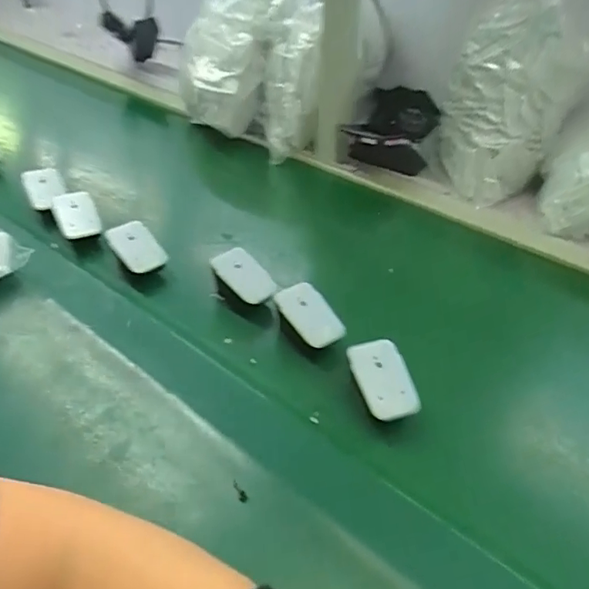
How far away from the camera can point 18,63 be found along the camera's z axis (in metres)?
1.01

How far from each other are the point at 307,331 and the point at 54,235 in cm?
33.4

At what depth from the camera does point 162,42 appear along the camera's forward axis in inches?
39.59

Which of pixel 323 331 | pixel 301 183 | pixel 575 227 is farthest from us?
pixel 301 183

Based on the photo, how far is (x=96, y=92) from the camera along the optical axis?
3.071ft

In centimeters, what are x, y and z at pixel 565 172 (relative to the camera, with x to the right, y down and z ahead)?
(31.8, -14.3, 62.0)

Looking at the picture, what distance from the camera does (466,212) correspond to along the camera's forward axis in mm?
697

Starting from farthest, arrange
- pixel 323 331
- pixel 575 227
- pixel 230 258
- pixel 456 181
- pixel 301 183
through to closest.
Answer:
pixel 301 183 → pixel 456 181 → pixel 575 227 → pixel 230 258 → pixel 323 331

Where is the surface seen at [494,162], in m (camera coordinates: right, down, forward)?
(0.245, -0.161, 0.649)

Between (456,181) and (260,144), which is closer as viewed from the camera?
(456,181)

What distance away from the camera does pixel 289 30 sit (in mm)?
646

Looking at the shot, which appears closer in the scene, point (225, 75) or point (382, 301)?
point (225, 75)

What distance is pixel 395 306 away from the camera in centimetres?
81.7

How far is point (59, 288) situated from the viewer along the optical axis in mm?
581

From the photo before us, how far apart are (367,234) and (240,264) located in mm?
260

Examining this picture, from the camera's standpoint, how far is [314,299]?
0.51 metres

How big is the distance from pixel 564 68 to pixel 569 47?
0.137 feet

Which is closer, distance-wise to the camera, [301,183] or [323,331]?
[323,331]

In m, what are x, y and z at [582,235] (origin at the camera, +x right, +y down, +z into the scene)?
(0.342, -0.070, 0.626)

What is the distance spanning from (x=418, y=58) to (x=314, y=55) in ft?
0.64

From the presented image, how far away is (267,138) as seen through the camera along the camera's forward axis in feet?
2.63

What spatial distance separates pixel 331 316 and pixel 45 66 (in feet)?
2.65

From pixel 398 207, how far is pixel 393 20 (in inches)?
9.49
